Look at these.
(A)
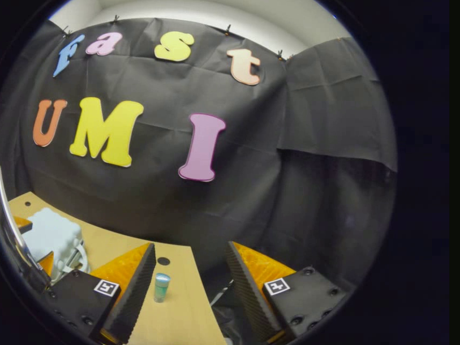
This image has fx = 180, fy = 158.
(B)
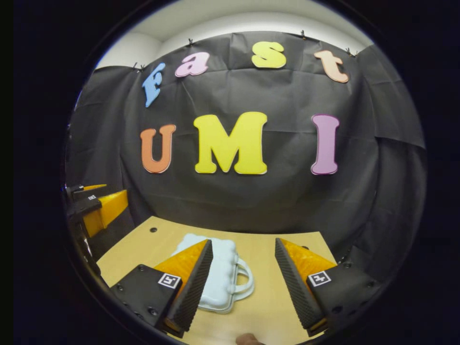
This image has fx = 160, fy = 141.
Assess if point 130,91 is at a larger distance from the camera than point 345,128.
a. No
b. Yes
b
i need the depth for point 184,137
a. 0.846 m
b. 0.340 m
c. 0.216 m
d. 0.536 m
a
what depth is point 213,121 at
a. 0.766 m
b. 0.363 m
a
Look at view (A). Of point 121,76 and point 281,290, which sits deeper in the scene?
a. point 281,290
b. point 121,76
b
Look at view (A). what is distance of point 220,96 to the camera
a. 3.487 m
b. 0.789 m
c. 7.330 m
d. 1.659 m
b
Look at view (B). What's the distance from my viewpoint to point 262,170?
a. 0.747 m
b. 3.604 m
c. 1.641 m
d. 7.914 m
a
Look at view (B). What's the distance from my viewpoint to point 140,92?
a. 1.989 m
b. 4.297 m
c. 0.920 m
c
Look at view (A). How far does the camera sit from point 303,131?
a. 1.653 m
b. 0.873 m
b
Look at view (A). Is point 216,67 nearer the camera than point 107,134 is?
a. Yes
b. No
b
